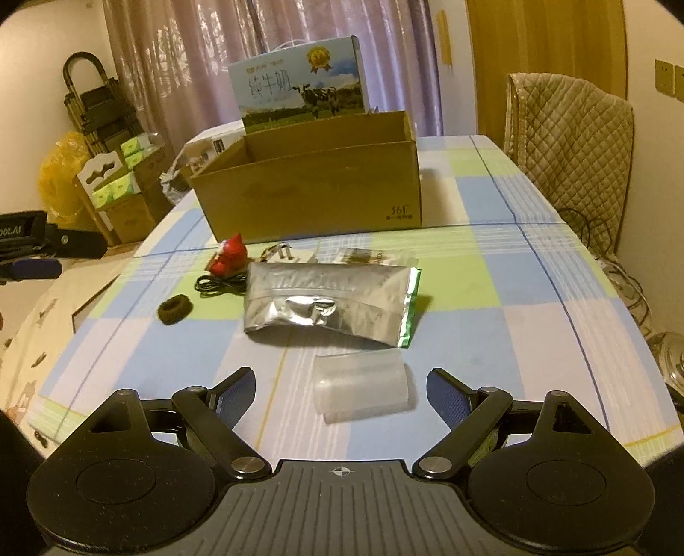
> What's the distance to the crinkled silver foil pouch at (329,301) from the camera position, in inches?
Approximately 11.8 inches
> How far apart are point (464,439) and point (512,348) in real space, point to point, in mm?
Approximately 244 millimeters
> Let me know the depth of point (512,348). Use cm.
Approximately 26.9 centimeters
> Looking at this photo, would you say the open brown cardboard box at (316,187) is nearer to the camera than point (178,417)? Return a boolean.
False
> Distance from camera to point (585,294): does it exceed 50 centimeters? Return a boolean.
False
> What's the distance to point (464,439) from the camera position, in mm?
Approximately 65 millimeters
